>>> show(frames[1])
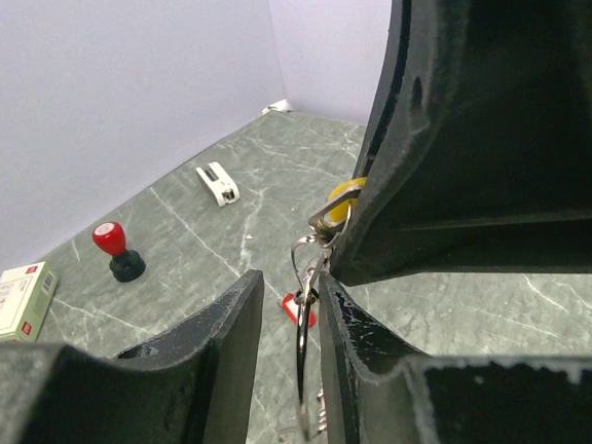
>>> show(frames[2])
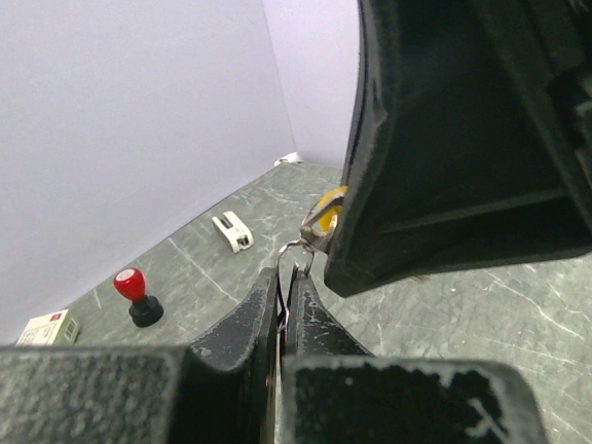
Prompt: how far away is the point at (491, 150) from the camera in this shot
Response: It's roughly 9.1 centimetres from the lens.

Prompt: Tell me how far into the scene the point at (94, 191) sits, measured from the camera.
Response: Maybe 64.8 centimetres.

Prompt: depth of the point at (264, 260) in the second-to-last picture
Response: 50.9 centimetres or so.

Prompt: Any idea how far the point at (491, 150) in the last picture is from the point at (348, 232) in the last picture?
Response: It's about 4.3 centimetres.

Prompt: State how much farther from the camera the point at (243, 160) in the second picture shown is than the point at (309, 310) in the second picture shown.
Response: The point at (243, 160) in the second picture shown sits 76.6 centimetres further back.

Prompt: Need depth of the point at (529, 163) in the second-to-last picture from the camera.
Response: Roughly 8.2 centimetres.

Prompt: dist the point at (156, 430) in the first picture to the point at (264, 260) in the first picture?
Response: ~45.4 centimetres

